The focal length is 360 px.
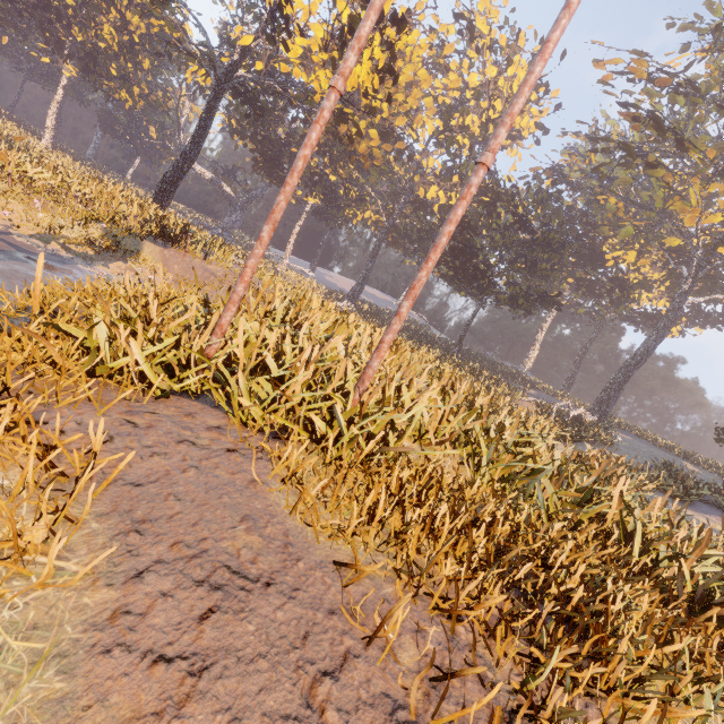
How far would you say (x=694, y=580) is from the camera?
4.48 m

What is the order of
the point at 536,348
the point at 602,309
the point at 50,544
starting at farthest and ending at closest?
the point at 536,348
the point at 602,309
the point at 50,544

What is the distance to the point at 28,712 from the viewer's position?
58.7 inches

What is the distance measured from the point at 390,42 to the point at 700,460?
3805 cm

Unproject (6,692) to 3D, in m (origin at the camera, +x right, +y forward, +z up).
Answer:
(-1.52, 1.54, -1.41)

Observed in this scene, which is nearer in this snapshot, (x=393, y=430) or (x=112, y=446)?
(x=112, y=446)

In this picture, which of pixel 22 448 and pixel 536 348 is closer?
pixel 22 448

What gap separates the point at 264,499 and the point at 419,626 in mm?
1567

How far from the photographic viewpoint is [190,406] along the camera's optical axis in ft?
15.5

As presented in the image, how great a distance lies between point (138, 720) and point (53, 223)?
1623 cm

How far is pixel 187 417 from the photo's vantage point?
14.2 ft

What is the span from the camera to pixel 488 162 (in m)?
4.40

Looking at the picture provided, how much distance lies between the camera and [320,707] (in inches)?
71.6

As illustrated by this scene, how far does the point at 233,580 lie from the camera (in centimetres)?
228

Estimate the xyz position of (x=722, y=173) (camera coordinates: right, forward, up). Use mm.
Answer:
(20684, 20781, 10813)

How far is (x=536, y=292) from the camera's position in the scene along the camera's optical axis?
32.5m

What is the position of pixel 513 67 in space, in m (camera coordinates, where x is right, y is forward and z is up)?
(14.98, 35.91, 29.23)

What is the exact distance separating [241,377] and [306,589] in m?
2.79

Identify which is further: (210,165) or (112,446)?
(210,165)

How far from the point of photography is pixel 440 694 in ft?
7.04

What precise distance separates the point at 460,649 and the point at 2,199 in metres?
18.6

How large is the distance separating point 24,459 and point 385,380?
3556 mm

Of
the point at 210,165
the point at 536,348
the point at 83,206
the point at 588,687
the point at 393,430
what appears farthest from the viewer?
the point at 210,165
